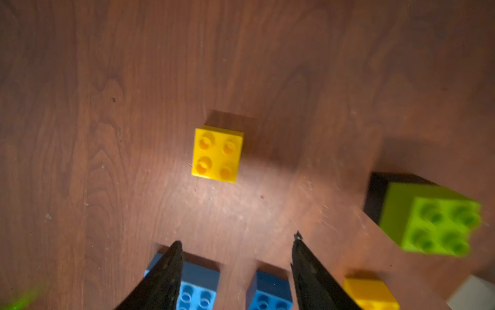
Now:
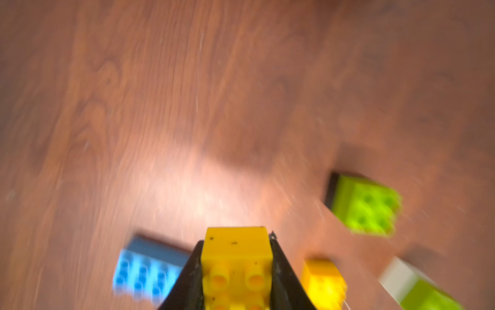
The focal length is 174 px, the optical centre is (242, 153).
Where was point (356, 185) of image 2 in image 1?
[413, 196]
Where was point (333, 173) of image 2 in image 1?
[377, 177]
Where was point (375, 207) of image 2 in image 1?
[444, 224]
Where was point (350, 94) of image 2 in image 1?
[395, 73]
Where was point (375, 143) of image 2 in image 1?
[435, 133]
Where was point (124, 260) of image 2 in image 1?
hidden
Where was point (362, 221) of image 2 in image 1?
[424, 242]
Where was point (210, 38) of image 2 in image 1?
[211, 34]
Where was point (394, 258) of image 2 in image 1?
[469, 277]
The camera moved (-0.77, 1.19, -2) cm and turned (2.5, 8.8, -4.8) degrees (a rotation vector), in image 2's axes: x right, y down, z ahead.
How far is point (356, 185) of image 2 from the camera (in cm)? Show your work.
Same point in image 1: (413, 196)
Lens distortion: small
Without the rotation = (413, 196) rotated by (-2.5, -8.8, 4.8) degrees = (365, 210)
Shift in y = 210 - 185 = 25 px
Pixels from centre = 210 - 153 = 57 px
Depth = (focal length × move down - pixels from centre × move ahead) / shift = (174 × 1.19 - 57 × (-2)) / 25 = (207.06 - (-114)) / 25 = 321.06 / 25 = 12.8 cm
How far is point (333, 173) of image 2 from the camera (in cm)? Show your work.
Same point in image 1: (377, 177)
Lens distortion: small
Without the rotation = (377, 177) rotated by (-2.5, -8.8, 4.8) degrees = (337, 191)
Shift in y = 191 - 173 = 18 px
Pixels from centre = 191 - 153 = 38 px
Depth = (focal length × move down - pixels from centre × move ahead) / shift = (174 × 1.19 - 38 × (-2)) / 18 = (207.06 - (-76)) / 18 = 283.06 / 18 = 15.7 cm
